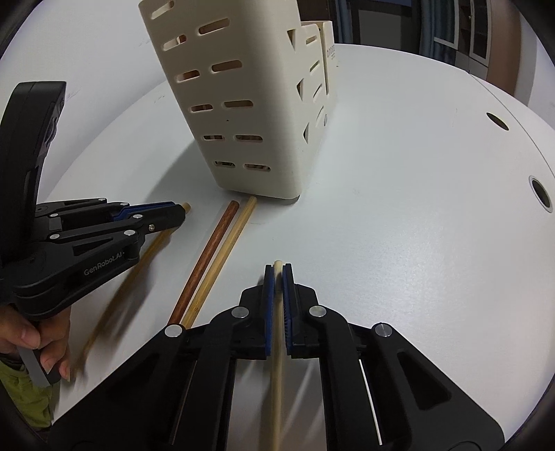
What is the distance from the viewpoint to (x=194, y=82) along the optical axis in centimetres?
10.6

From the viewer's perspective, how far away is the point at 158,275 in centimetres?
16.1

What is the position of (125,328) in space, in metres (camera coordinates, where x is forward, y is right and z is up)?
(0.133, -0.131, -0.095)

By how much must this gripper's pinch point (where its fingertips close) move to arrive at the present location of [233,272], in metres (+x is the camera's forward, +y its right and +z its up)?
(0.027, -0.033, -0.003)

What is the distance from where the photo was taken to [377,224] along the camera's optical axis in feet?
0.546

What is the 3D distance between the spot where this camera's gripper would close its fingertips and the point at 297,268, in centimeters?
2.7

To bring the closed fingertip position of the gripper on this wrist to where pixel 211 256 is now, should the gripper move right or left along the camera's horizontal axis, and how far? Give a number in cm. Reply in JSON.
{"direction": "left", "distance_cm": 5.2}

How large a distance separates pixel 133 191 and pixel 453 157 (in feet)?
1.420

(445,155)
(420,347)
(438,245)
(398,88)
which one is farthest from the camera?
(398,88)

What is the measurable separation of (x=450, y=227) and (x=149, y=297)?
0.905ft

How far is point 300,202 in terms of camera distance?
0.189m

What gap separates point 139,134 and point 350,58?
1.933 ft

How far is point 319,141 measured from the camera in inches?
8.20

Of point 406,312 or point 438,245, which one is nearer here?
point 406,312

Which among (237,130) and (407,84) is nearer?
(237,130)

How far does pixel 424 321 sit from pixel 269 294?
0.120m

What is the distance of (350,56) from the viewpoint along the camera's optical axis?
0.476 m

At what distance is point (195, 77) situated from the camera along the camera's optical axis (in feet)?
0.339

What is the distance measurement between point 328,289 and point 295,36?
0.171 metres

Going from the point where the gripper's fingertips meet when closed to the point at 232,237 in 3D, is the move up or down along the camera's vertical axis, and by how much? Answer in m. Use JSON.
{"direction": "up", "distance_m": 0.022}

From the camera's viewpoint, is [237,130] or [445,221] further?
[445,221]

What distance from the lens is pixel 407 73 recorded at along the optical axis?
14.74 inches

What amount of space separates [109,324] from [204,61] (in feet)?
0.735

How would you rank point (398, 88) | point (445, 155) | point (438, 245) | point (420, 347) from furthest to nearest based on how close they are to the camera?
point (398, 88) → point (445, 155) → point (438, 245) → point (420, 347)

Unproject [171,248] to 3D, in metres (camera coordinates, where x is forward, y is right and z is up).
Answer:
(0.175, -0.093, -0.026)

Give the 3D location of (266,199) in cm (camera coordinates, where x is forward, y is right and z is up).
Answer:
(19.5, -0.8, 1.8)

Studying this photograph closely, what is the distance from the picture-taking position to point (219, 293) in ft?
0.478
